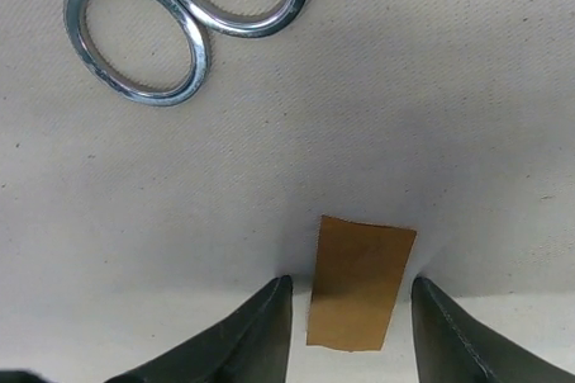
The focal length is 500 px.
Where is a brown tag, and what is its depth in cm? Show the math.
Location: (361, 261)
Endpoints: (315, 280), (396, 293)
Span in the image = √((396 − 315)² + (293 − 280)²) = 82 px
Physical span ≈ 2.4 cm
Distance from the camera = focal length × physical span / span in the image = 500 × 2.4 / 82 = 14.6 cm
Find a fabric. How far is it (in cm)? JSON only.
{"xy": [521, 90], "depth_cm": 10.3}
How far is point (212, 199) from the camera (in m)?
0.129
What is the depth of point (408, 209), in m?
0.127
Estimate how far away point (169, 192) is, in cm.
12.8
